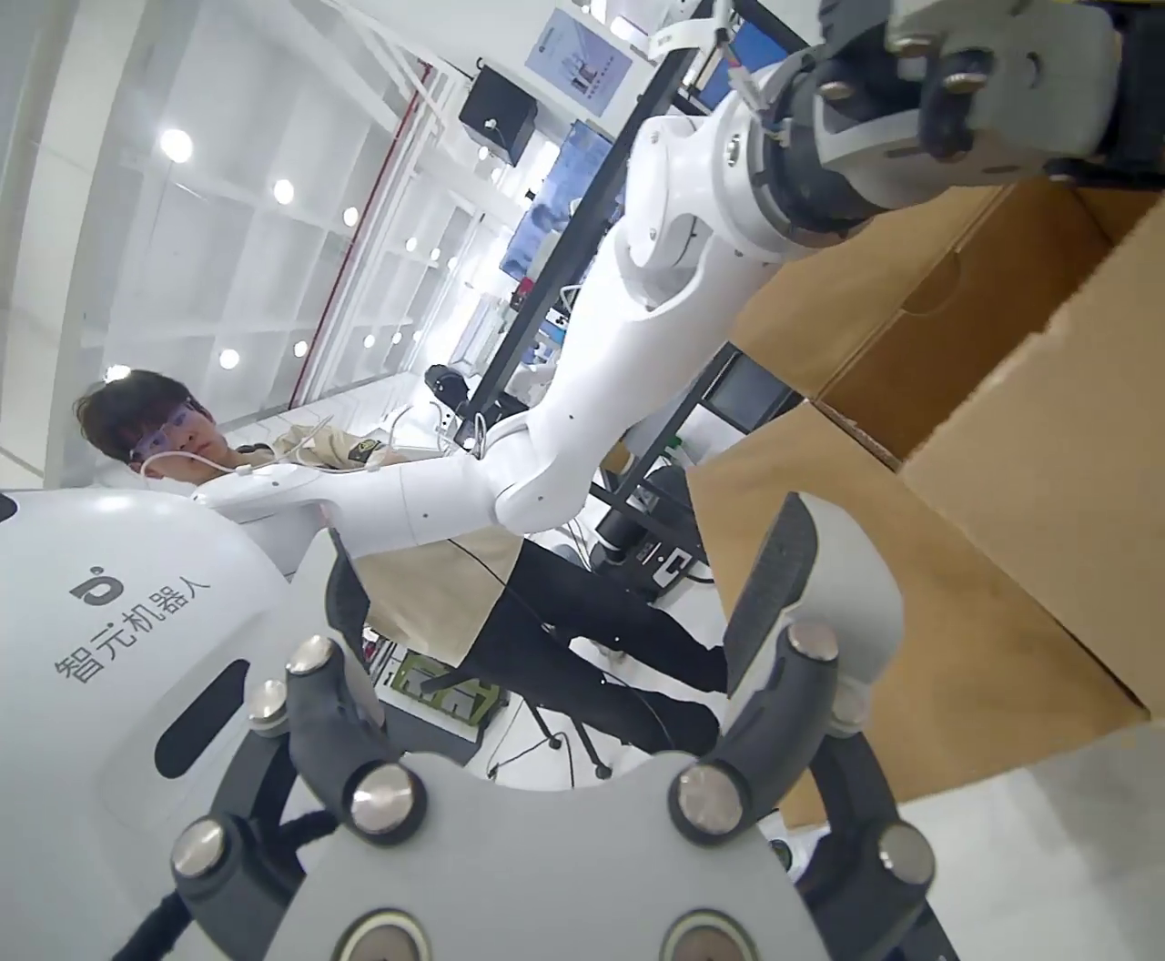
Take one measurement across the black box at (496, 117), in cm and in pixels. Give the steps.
True size ≈ 42.0 cm
Edge pixels: (480, 144), (517, 87)
Size in pixels = √((517 - 480)² + (144 - 87)²) = 68 px
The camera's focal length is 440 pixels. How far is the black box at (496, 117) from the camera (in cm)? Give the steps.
Distance from the camera = focal length × true size / size in pixels = 440 × 42.0 / 68 = 271.8 cm
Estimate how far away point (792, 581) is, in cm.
8.0
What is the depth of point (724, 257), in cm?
22.0
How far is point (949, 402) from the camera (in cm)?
33.8
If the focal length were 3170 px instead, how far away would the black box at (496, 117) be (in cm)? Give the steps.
Distance from the camera = focal length × true size / size in pixels = 3170 × 42.0 / 68 = 1957.9 cm
